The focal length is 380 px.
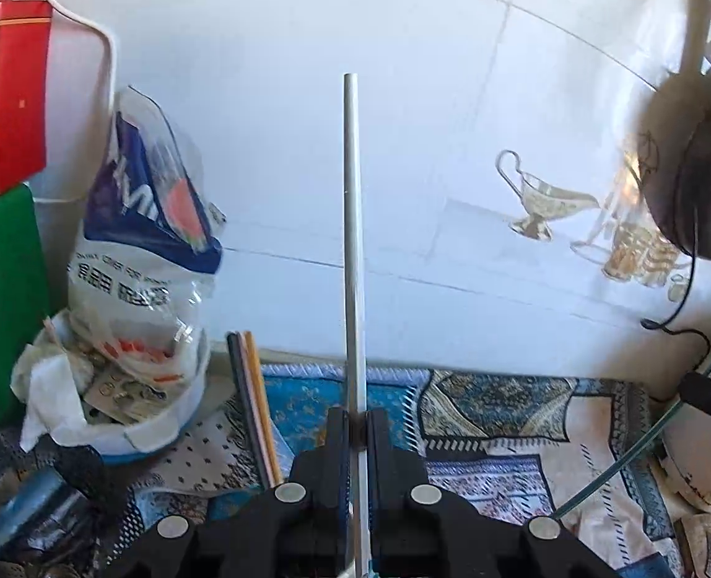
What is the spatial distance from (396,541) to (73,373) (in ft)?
1.19

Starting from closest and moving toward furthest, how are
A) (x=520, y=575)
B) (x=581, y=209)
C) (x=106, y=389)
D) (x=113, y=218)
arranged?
1. (x=520, y=575)
2. (x=113, y=218)
3. (x=106, y=389)
4. (x=581, y=209)

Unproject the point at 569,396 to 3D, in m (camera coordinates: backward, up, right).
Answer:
(-0.492, -0.156, 0.323)

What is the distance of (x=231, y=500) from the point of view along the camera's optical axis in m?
0.32

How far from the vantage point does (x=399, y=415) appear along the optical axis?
1.510 feet

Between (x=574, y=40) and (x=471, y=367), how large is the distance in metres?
0.40

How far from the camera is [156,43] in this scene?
0.828ft

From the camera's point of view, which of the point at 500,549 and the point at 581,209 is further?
the point at 581,209

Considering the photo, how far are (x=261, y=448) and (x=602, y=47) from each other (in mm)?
457

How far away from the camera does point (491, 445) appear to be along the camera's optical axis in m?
0.44

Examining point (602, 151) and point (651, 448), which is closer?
point (602, 151)

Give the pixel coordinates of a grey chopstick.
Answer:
(351, 235)

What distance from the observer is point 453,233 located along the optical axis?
368mm

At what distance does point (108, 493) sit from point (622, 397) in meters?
0.70

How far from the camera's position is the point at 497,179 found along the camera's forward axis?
0.34 metres

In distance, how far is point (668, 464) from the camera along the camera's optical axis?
16.36 inches

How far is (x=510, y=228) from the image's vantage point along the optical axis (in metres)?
0.36

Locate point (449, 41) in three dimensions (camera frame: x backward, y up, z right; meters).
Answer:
(-0.266, 0.211, 0.077)
